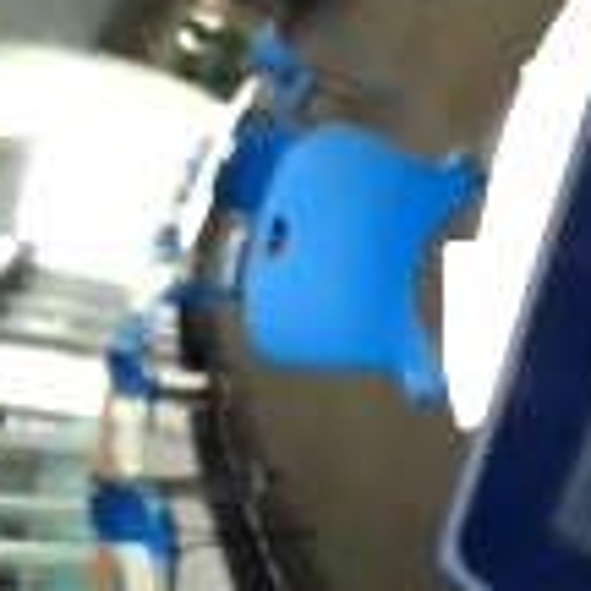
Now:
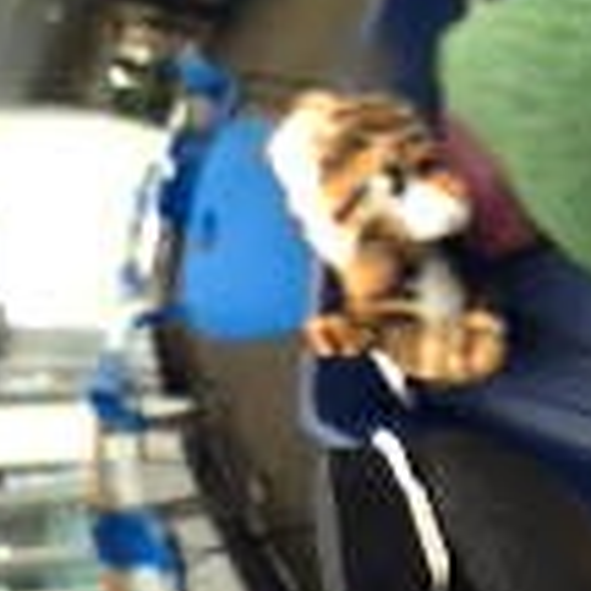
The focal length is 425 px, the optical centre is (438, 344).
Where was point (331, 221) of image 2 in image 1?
moved
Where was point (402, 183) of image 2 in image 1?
moved
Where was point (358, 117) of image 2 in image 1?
moved
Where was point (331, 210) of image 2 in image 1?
moved
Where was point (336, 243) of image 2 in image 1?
moved
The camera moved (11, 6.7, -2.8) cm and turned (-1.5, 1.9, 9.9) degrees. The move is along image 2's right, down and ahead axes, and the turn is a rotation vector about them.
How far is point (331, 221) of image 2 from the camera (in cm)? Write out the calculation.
Same point in image 1: it moved, so can't triangulate
Depth ≈ 22.9 cm
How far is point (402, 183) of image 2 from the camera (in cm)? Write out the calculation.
Same point in image 1: it moved, so can't triangulate
Depth ≈ 23.0 cm
